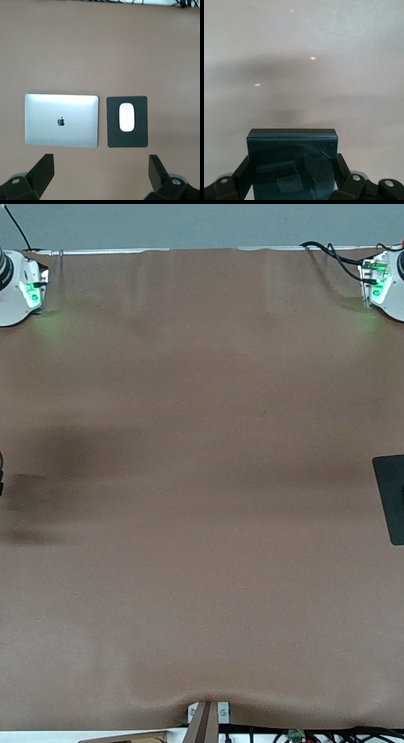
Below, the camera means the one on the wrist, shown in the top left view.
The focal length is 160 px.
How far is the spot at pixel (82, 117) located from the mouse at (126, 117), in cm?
17.7 centimeters

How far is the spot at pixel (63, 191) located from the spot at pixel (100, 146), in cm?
24.9 centimeters

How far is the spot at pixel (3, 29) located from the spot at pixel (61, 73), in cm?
30.5 centimeters

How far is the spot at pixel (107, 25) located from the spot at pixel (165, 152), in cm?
56.4 centimeters

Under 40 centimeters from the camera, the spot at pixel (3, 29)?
no

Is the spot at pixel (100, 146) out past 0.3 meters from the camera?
yes

